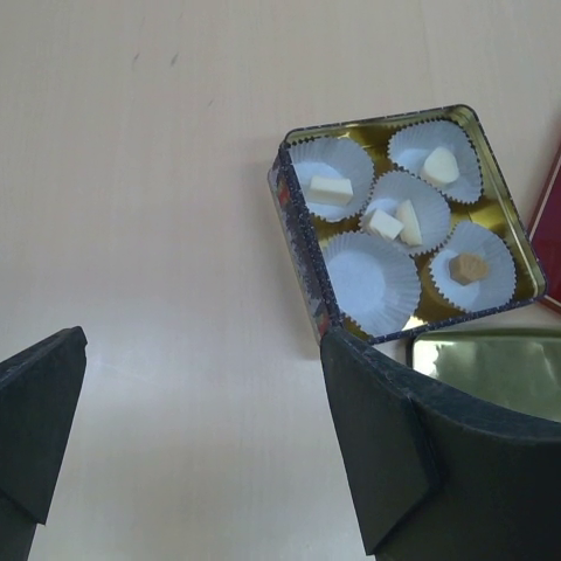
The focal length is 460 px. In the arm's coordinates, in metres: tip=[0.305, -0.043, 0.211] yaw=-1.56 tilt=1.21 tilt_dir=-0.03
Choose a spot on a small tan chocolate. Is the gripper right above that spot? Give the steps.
Small tan chocolate: pixel (468, 268)
Going straight down, the gripper lands at: (183, 394)
Gap right in the picture ≈ 0.229 m
Gap up in the picture ≈ 0.099 m
Picture right, in the arm's axes = (cos(yaw), sin(yaw)) = (cos(-1.56), sin(-1.56)) = (0.011, -1.000)
Picture up, in the arm's axes = (-sin(yaw), cos(yaw)) = (1.000, 0.011)
Move = gap right · picture right + gap up · picture up = 0.229 · (0.011, -1.000) + 0.099 · (1.000, 0.011) = (0.102, -0.228) m
Target = tip + move = (0.305, -0.043) + (0.102, -0.228) = (0.407, -0.271) m
Distance to move = √(0.102² + (-0.228)²) = 0.250 m
Lined up (within 0.02 m)? 0.250 ≥ 0.02, so no
